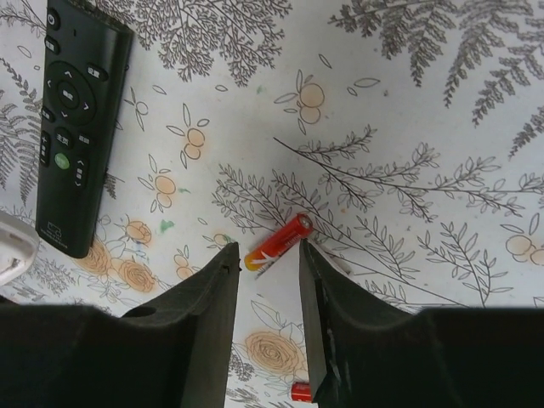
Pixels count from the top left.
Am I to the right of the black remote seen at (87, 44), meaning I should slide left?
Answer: Yes
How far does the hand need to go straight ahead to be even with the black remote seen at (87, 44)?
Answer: 65 mm
